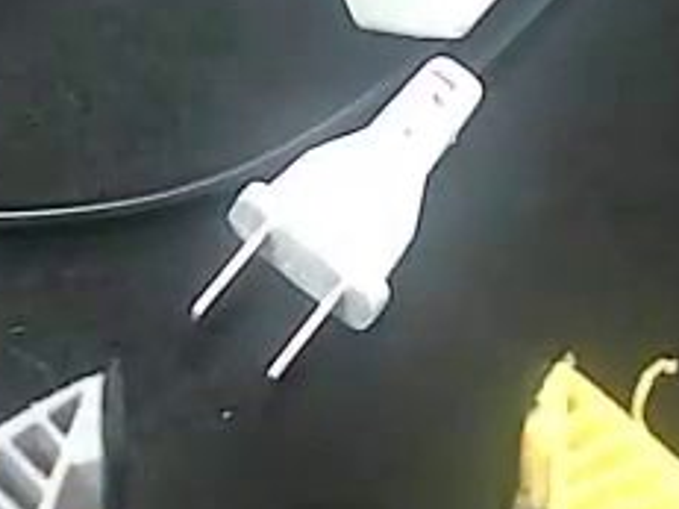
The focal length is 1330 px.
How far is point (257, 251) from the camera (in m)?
0.18
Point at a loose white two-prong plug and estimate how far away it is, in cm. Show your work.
Location: (330, 222)
Opposite edges: (273, 176), (412, 240)
Size in pixels = √((412 − 273)² + (240 − 176)²) = 153 px
Actual size ≈ 2.1 cm
Depth = focal length × actual size / size in pixels = 1330 × 2.1 / 153 = 18.3 cm
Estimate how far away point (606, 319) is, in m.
0.19
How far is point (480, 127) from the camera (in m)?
0.20
